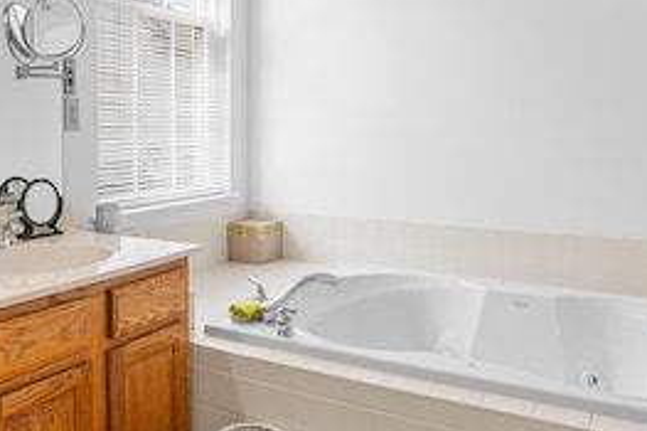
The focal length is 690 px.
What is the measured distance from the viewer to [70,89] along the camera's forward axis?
2.29 m

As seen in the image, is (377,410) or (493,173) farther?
(493,173)

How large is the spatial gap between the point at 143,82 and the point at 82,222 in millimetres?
701

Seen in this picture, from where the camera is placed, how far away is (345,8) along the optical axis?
310 centimetres

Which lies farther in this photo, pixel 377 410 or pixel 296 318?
pixel 296 318

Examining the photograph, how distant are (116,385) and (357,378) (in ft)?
2.19

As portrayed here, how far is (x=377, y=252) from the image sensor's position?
3187mm

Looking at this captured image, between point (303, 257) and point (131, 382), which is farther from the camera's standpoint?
point (303, 257)

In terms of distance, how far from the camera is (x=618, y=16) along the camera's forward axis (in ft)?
8.87

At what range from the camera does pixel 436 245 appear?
3.08 metres

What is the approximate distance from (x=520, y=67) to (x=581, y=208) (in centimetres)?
59

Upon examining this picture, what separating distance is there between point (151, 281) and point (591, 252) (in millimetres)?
1723

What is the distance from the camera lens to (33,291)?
160 centimetres

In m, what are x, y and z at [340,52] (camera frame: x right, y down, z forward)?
(0.07, -0.75, 3.15)

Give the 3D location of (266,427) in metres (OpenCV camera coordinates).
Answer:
(-0.19, 0.61, 2.16)

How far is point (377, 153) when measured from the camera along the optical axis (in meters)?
3.15

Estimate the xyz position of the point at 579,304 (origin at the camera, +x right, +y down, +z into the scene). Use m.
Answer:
(0.89, 0.30, 2.76)

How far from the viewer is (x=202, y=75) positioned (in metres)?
3.15

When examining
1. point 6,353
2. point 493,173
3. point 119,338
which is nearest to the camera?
point 6,353

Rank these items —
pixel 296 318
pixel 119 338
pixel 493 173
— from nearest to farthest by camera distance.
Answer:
1. pixel 119 338
2. pixel 296 318
3. pixel 493 173

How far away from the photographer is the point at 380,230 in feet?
10.4

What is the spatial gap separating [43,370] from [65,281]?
215 mm

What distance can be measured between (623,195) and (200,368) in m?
1.70
